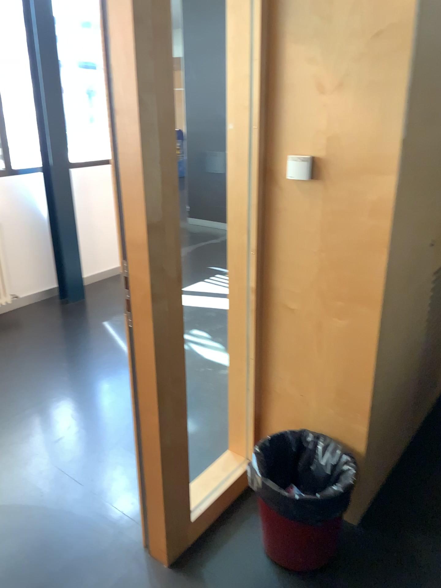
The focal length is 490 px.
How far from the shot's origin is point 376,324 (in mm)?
1691

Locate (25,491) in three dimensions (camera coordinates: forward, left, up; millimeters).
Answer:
(2121, 842, -884)

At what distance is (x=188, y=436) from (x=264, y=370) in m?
0.53

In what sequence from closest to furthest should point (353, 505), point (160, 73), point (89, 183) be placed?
point (160, 73) → point (353, 505) → point (89, 183)

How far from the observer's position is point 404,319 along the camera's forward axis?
1.91 metres

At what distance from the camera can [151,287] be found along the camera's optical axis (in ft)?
4.85

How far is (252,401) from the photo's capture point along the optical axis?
2.08 meters

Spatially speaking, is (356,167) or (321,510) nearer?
(356,167)

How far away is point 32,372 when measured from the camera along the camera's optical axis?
3.08 meters

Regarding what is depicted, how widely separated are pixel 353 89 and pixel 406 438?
1.69 m

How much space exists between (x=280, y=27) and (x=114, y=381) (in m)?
2.14

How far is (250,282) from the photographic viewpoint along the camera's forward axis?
1.88m

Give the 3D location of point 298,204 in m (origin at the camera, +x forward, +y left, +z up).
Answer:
(1.71, -0.28, 0.29)

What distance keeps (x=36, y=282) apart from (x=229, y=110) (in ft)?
9.78

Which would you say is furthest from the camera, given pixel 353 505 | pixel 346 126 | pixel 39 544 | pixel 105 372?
pixel 105 372

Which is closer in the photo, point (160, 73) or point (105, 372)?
point (160, 73)

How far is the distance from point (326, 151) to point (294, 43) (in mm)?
352

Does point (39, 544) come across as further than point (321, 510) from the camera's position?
Yes

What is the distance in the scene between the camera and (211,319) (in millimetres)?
2049

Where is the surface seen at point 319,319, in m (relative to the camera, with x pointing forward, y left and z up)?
(1.79, -0.37, -0.12)

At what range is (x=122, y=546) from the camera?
1852 mm

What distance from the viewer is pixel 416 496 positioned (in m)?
2.08

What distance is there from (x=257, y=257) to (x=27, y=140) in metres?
2.77
